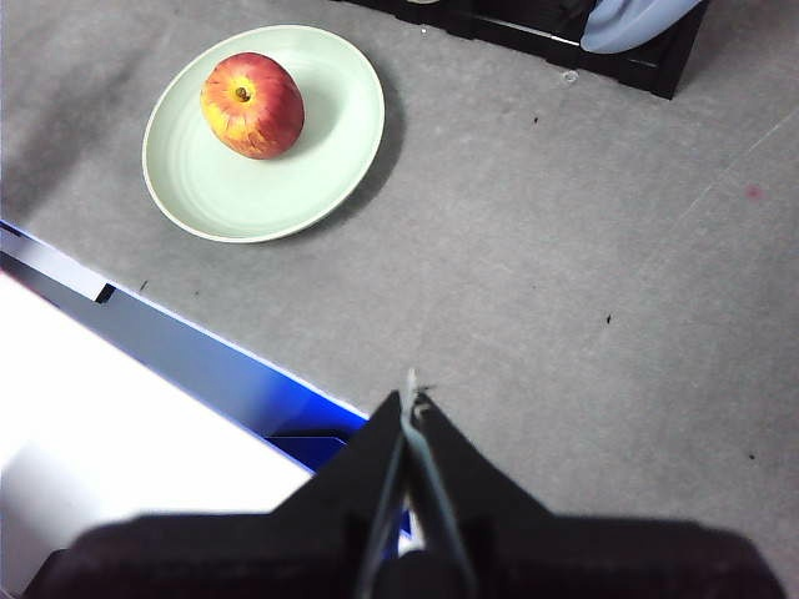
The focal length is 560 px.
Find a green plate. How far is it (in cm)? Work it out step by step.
Pixel: (313, 139)
Edges: (144, 134), (382, 134)
Size in pixels = 382 − 144 = 238 px
Actual size ≈ 19.9 cm
Distance = focal length × actual size ÷ size in pixels = 560 × 19.9 ÷ 238 = 46.8 cm
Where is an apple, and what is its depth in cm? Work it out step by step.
Pixel: (252, 105)
Edges: (220, 140), (287, 73)
Size in pixels = √((287 − 220)² + (140 − 73)²) = 95 px
Actual size ≈ 6.9 cm
Distance = focal length × actual size ÷ size in pixels = 560 × 6.9 ÷ 95 = 40.7 cm
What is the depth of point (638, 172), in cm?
40.5
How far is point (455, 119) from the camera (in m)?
0.448
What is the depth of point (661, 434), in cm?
34.7
